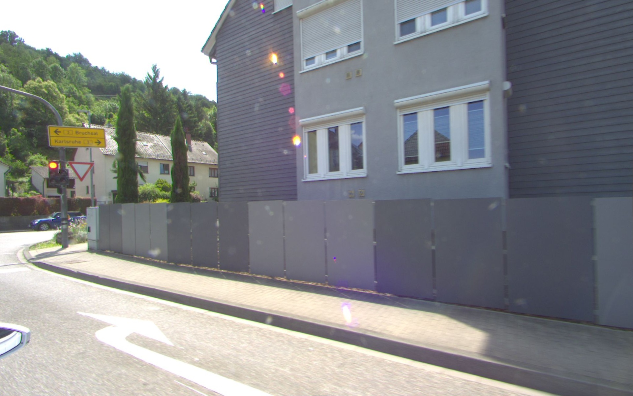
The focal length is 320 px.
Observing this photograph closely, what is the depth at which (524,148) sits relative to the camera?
260 inches

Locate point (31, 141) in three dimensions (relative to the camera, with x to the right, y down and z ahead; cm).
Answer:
(-5196, -1096, 5886)

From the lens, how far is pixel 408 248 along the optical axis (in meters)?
4.84

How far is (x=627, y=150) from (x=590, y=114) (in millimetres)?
852

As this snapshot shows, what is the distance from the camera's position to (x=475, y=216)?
437cm

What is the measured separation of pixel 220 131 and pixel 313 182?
5.38m

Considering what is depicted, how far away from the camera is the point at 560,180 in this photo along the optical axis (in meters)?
6.30

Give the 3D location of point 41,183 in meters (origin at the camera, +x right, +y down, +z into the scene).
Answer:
(-38.48, -2.73, 45.22)

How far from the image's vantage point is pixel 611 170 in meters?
5.88

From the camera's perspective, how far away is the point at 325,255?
556 cm

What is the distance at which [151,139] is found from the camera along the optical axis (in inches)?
1727

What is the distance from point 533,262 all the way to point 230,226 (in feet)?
17.4

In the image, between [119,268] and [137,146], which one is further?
[137,146]

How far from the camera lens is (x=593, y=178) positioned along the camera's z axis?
603 cm

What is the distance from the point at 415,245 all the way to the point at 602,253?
83.3 inches

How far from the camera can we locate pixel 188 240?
298 inches

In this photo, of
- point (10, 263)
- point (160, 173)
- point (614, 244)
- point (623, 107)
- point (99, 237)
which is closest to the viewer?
point (614, 244)

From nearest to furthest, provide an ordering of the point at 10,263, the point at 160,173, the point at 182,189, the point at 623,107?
the point at 623,107
the point at 10,263
the point at 182,189
the point at 160,173

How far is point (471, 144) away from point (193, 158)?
4390 centimetres

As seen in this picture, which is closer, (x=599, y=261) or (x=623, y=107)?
(x=599, y=261)

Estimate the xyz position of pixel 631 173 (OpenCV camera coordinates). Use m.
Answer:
(5.57, -0.52, 5.74)

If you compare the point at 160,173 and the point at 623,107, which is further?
the point at 160,173

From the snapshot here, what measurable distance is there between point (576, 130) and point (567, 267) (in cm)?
368
